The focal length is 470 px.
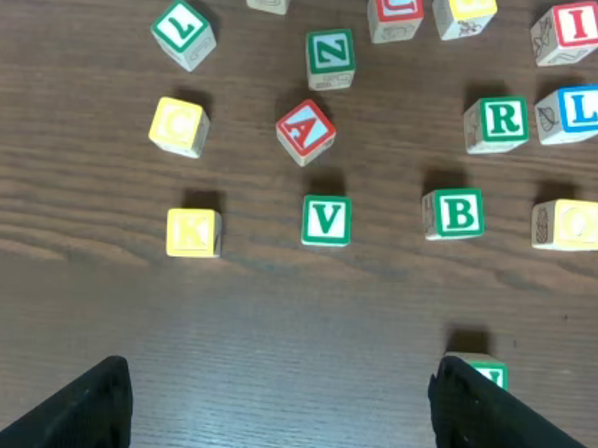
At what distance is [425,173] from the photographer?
1.089 ft

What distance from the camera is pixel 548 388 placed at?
320mm

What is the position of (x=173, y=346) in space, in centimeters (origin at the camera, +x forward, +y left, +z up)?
(32.0, 8.7, -8.4)

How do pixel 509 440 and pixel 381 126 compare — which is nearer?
pixel 509 440

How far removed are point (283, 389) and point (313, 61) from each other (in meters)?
0.221

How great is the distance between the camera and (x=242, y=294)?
12.74 inches

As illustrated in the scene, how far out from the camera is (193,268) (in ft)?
1.065

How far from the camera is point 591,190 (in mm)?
332

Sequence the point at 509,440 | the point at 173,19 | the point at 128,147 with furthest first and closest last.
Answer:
the point at 128,147
the point at 173,19
the point at 509,440

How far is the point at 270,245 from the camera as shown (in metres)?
0.327

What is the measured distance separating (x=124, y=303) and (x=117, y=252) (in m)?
0.036

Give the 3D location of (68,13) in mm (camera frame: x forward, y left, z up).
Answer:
(341, 174, 159)

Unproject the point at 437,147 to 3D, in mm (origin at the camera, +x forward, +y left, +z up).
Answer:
(334, -97, 54)

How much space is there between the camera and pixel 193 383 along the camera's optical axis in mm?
318

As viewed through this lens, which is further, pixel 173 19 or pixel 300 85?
pixel 300 85

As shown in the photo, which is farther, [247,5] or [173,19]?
[247,5]

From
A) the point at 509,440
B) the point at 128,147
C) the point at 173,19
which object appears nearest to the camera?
the point at 509,440

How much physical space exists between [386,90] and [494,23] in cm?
9.3

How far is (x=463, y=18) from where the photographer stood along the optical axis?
0.311 metres

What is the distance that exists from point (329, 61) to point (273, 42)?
2.23 inches

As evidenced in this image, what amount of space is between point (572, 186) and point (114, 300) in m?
0.329

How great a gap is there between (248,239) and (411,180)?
12.1cm

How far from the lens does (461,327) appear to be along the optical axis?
0.323 meters
